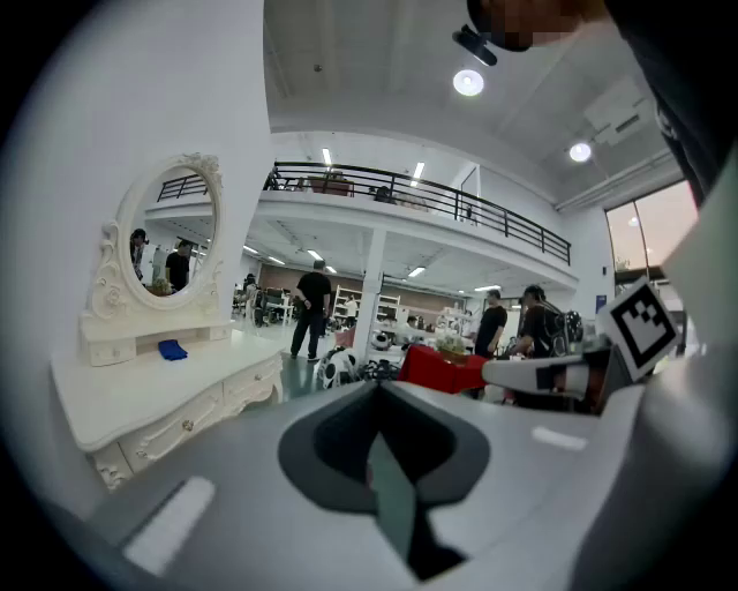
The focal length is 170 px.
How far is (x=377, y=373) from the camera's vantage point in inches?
87.65

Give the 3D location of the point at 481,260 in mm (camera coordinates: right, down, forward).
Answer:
(2339, -753, 3351)

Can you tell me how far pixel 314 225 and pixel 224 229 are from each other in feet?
9.117

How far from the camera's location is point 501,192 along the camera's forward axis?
125.64 inches

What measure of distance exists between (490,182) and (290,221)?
454.2 centimetres

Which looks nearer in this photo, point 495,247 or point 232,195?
point 232,195

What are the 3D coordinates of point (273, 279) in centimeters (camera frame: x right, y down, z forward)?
(-326.6, -51.0, 530.0)

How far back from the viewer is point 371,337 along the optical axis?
9.389 feet

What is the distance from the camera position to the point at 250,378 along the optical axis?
0.614 metres

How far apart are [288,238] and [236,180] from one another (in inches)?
141.78

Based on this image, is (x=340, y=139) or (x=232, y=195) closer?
(x=232, y=195)

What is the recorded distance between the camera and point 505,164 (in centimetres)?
289.7

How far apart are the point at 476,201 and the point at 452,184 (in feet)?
5.474

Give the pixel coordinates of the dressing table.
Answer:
[173,391]

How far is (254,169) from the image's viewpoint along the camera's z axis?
81.8 centimetres

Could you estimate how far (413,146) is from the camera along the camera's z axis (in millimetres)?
3414

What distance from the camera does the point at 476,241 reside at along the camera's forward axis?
9.325 ft

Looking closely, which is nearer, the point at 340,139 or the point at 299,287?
the point at 299,287
